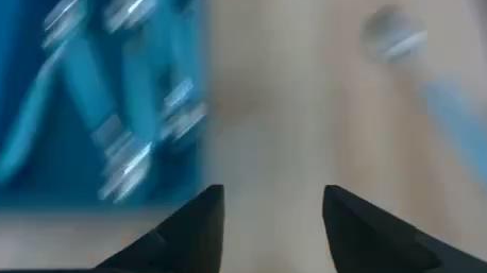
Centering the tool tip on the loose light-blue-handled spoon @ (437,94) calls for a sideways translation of 5.0 inches right.
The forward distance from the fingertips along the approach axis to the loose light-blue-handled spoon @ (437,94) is 5.7 inches.
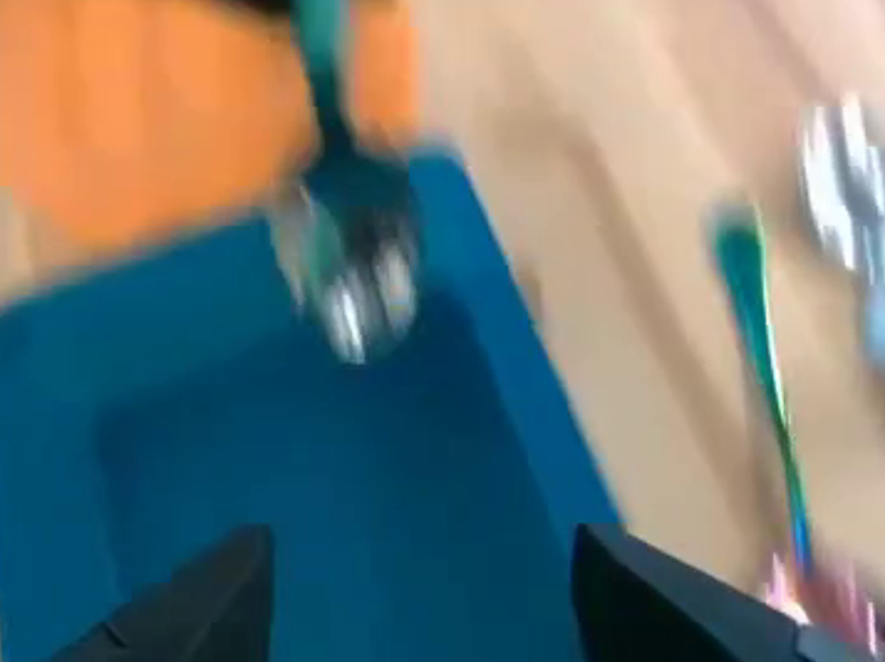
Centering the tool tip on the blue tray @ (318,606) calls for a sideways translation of 1.1 inches left.
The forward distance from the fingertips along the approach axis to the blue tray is 6.1 inches.
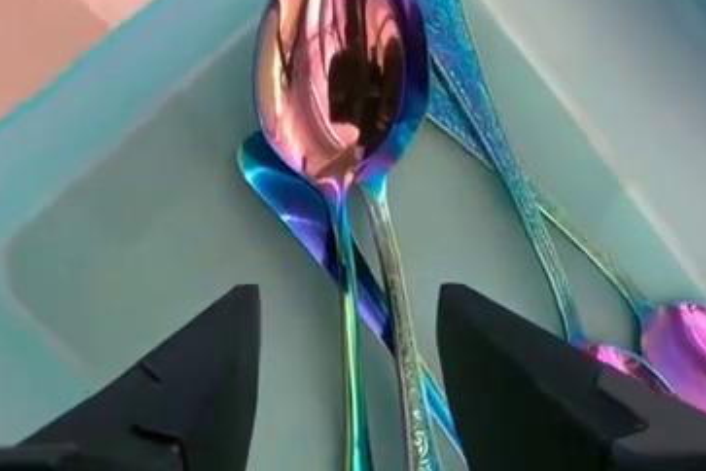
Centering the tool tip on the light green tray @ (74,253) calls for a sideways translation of 2.9 inches left.
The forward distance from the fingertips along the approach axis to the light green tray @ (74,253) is 2.5 inches.
